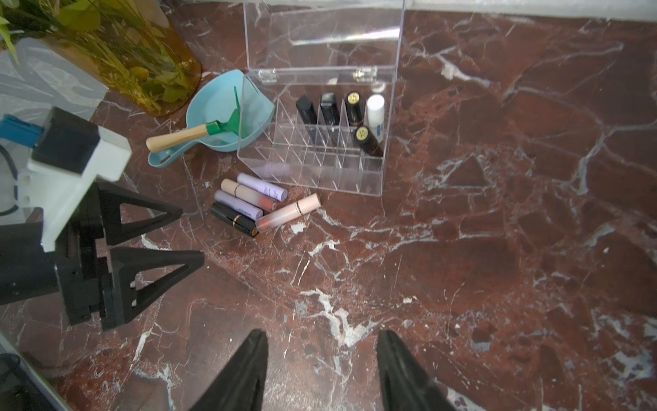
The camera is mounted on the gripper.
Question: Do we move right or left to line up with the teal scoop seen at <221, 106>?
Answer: That's left.

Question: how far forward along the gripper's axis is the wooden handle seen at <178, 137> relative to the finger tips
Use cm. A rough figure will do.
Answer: Close to 30 cm.

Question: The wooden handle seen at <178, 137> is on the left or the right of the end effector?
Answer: Pretty sure it's left.

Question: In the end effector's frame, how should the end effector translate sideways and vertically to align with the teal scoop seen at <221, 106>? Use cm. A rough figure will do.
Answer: You'd move 18 cm left and 5 cm up.

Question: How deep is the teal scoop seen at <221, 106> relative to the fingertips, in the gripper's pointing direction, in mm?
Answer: It's 377 mm.

